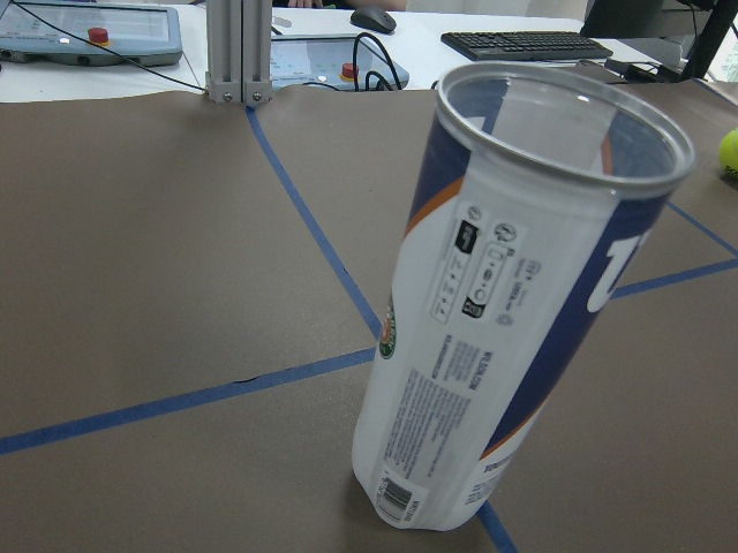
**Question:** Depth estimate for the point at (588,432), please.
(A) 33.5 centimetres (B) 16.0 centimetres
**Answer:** A

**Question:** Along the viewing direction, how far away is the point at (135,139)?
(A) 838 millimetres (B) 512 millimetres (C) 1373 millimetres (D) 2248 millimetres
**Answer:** B

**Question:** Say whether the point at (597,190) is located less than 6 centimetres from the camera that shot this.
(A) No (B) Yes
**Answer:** A

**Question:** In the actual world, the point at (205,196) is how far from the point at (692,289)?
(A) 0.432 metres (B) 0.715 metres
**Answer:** A

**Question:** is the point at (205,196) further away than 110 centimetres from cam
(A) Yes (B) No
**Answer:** B

